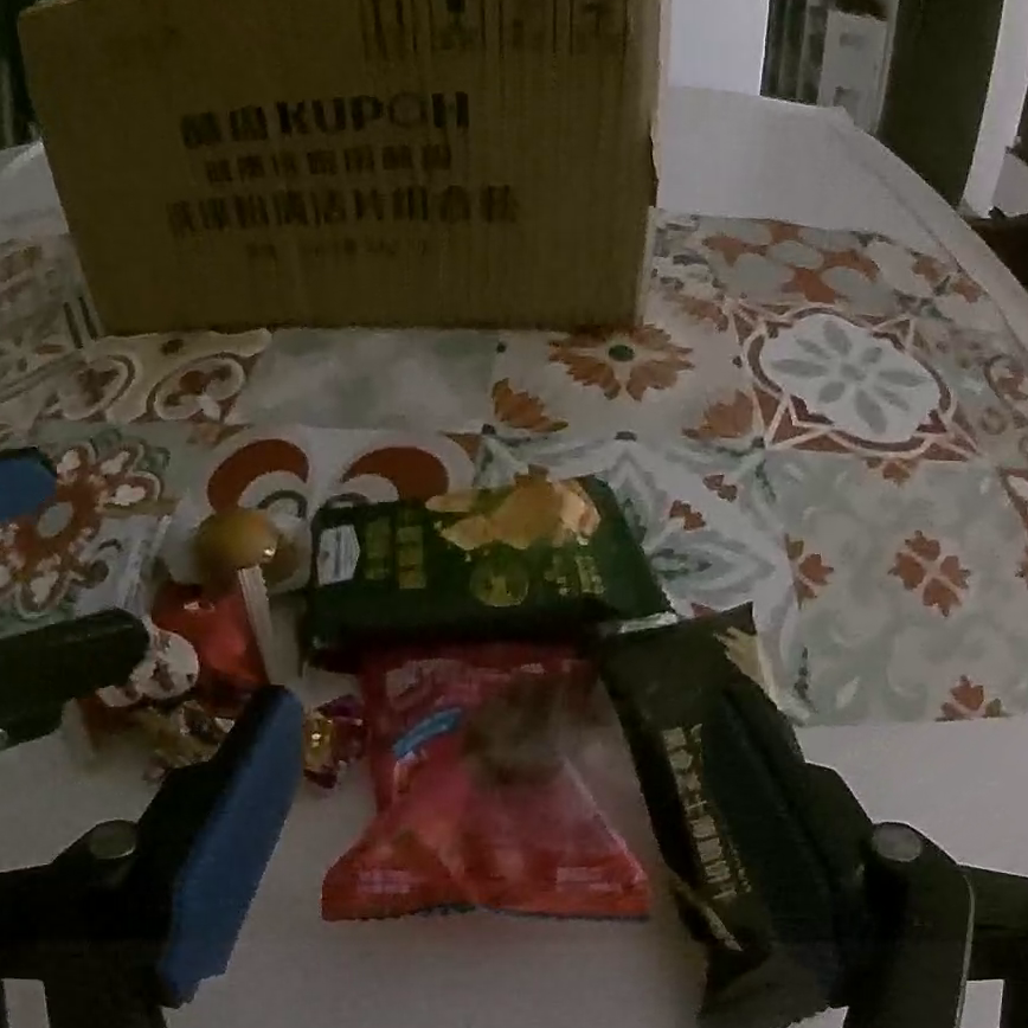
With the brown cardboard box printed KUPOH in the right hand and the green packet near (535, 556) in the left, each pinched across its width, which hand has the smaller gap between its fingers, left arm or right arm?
left arm
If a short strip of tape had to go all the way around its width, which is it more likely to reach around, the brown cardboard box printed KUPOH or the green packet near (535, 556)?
the green packet
